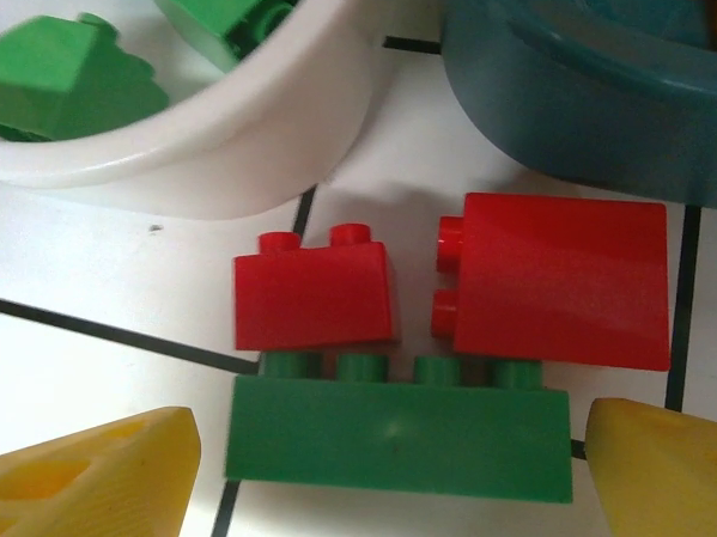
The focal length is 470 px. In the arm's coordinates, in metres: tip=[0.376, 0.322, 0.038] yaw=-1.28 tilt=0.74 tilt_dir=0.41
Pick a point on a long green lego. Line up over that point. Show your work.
Long green lego: at (398, 441)
Going straight down, the gripper lands at: (389, 429)
Gap right in the image ≈ 0.003 m
Gap up in the image ≈ -0.002 m
Image right, in the arm's axes = (cos(yaw), sin(yaw)) = (cos(-1.28), sin(-1.28)) = (0.287, -0.958)
Image up, in the arm's axes = (-sin(yaw), cos(yaw)) = (0.958, 0.287)
Move = gap right × image right + gap up × image up = 0.003 × (0.287, -0.958) + (-0.002) × (0.958, 0.287) = (-0.001, -0.003) m
New position = tip + move = (0.376, 0.322) + (-0.001, -0.003) = (0.375, 0.319) m
Length of the move = √((-0.001)² + (-0.003)²) = 0.003 m
Already lined up (within 0.02 m)? 0.003 < 0.02, so yes
